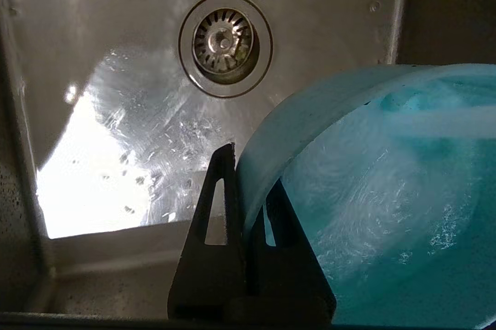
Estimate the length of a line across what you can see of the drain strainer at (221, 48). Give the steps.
True span ≈ 12.0 cm
Endpoints: (179, 48), (271, 48)
Span in the image = 271 - 179 = 92 px
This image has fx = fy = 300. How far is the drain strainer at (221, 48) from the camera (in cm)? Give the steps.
Distance = focal length · true span / span in the image = 300 · 12.0 / 92 = 39.1 cm
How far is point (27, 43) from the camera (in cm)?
30.6
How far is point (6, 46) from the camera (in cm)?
29.3
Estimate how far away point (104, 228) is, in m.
0.375
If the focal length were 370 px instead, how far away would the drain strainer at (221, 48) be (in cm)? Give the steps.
Distance = focal length · true span / span in the image = 370 · 12.0 / 92 = 48.3 cm
